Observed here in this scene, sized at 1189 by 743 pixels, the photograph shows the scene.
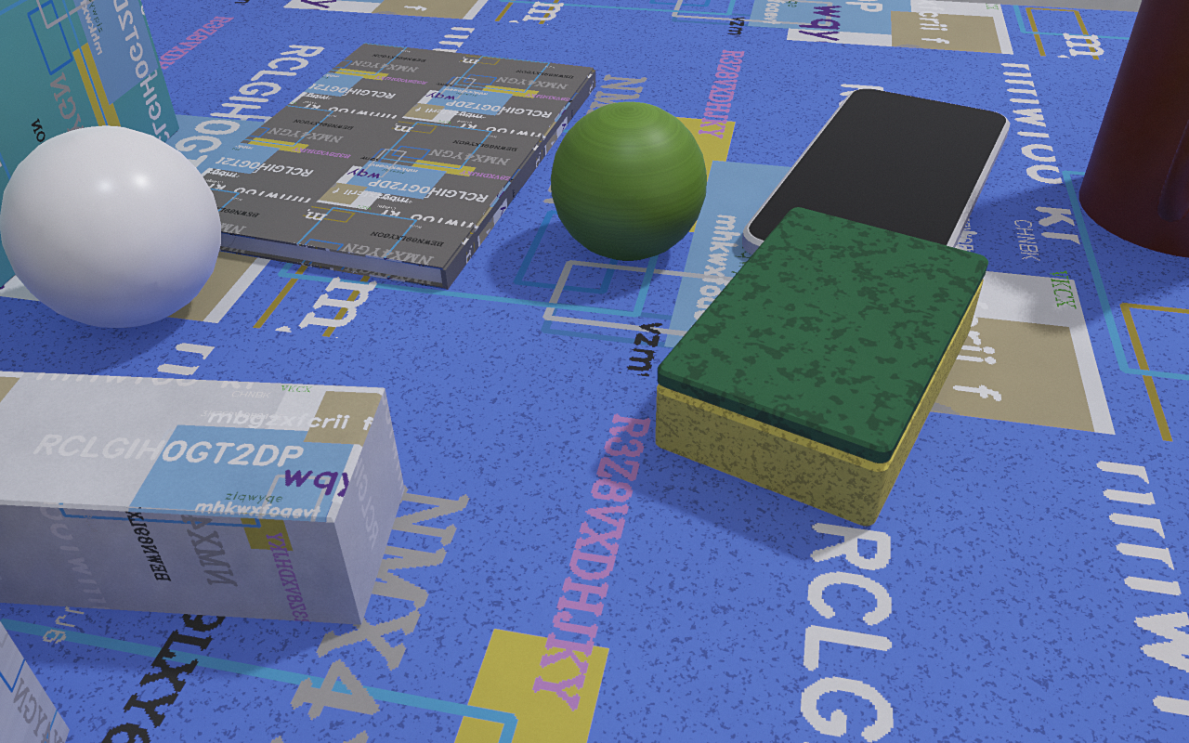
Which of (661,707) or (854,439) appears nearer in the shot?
(661,707)

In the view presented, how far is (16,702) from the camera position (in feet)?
0.682

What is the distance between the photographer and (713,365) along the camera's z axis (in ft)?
0.919

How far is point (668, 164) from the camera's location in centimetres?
34.0

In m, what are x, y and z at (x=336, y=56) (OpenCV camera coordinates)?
(-0.137, -0.168, 0.534)

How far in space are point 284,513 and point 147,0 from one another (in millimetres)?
497

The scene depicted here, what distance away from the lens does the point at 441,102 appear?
46.5 centimetres

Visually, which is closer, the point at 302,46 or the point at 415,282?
the point at 415,282

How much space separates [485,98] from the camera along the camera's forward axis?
467mm

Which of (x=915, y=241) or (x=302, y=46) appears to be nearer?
(x=915, y=241)

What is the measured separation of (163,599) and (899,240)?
0.243 meters

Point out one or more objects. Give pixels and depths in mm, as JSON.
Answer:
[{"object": "sponge", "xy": [820, 361], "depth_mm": 281}]

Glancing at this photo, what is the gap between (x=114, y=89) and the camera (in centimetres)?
42.0

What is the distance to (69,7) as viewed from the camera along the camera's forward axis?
1.274 feet

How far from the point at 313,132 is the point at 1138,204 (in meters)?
0.336

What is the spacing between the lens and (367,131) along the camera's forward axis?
44.3 centimetres

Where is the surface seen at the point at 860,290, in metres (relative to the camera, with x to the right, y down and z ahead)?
(0.081, -0.025, 0.307)

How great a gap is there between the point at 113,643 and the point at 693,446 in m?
0.159
